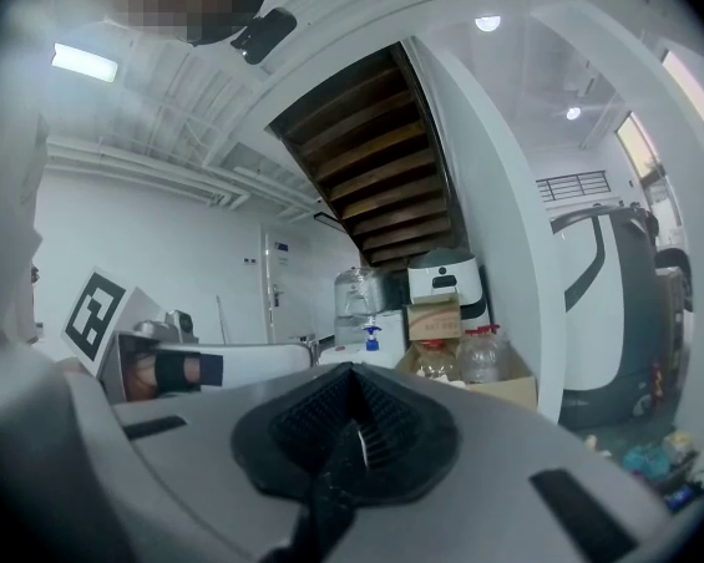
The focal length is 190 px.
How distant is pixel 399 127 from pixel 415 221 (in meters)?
1.013

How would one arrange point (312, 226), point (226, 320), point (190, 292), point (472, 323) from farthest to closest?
point (312, 226), point (226, 320), point (190, 292), point (472, 323)

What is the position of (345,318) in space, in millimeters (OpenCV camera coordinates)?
(-56, 320, 1625)

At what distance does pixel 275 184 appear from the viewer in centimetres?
208.1

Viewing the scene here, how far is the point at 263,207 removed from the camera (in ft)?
8.750

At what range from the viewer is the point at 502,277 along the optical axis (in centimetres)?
79.9

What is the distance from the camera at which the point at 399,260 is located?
241.8 centimetres

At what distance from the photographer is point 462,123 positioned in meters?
0.704

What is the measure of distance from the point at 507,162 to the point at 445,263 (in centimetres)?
76.7

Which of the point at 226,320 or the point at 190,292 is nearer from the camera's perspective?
the point at 190,292

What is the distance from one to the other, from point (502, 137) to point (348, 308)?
149.1 centimetres

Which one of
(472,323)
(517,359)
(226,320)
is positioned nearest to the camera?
(517,359)

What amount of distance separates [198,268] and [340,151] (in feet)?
6.488

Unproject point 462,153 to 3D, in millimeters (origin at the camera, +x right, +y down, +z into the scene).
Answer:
(721, -837, 969)

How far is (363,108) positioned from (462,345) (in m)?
1.851

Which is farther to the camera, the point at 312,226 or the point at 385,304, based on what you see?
the point at 312,226

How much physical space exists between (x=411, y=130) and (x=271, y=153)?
4.447 ft

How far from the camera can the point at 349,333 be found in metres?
1.605

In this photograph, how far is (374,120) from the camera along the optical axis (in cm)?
120.9

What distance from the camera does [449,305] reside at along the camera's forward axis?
97.0 centimetres

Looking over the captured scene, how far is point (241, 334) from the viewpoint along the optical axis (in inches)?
84.09

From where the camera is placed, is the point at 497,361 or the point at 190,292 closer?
the point at 497,361

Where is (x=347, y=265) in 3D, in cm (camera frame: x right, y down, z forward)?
(-10.4, -31.7, 381.9)
